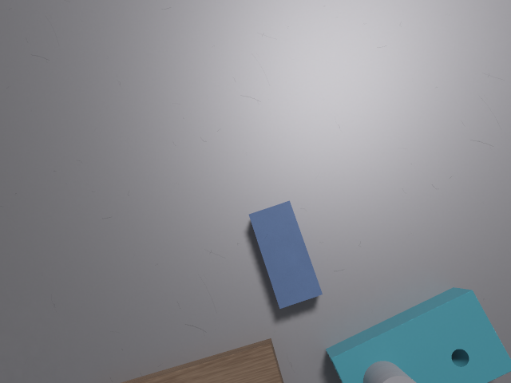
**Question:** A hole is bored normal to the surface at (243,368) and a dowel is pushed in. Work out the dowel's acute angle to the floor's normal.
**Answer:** Approx. 0°

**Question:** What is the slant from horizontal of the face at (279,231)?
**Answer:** Approx. 0°

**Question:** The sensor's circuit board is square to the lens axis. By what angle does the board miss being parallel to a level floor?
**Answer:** Approx. 10°

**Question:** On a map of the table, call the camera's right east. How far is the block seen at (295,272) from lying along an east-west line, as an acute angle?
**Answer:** Approx. 72°

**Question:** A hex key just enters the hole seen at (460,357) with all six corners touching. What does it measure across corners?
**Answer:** Approx. 1.4 cm

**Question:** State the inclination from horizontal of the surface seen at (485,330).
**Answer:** Approx. 0°

